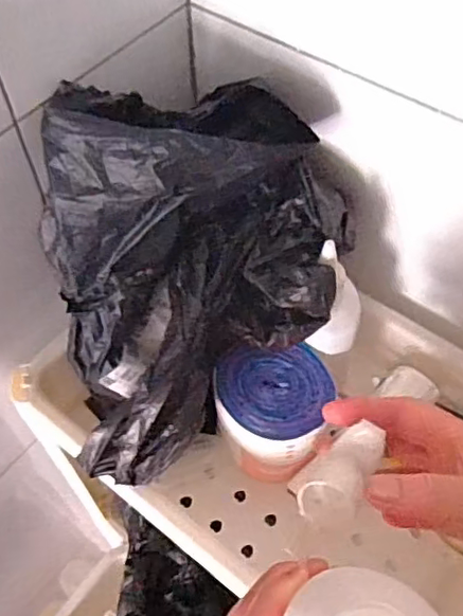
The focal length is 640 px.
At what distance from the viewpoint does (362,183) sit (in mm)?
448

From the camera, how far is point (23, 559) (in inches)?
30.00

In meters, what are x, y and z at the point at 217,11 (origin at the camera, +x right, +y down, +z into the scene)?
(-0.009, -0.199, 0.430)

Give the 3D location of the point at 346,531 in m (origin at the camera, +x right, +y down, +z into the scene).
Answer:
(0.084, 0.163, 0.462)

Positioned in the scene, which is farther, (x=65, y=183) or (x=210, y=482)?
(x=210, y=482)

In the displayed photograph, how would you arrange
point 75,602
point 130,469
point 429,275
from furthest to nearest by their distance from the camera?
point 75,602
point 429,275
point 130,469

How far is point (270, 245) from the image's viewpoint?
1.369 feet

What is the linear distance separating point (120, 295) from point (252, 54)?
18.9 centimetres

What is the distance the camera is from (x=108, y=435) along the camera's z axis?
0.41 metres

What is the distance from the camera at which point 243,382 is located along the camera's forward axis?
44.1 cm

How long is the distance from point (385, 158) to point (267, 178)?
7.8 centimetres

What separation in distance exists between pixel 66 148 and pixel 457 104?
22.6 cm

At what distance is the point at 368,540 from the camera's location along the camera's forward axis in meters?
0.46

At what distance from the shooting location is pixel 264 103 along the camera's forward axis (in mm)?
416

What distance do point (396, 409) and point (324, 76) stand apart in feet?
0.70

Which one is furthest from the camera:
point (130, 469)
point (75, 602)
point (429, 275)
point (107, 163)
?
point (75, 602)

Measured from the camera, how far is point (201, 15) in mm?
442

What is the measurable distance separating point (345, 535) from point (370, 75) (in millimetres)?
314

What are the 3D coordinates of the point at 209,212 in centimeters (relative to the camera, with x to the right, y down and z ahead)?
(-1.5, -6.5, 43.4)

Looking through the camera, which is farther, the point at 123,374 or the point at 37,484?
the point at 37,484

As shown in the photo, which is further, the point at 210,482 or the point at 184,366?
the point at 210,482

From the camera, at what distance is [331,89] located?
414mm

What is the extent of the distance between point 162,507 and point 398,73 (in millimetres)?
331
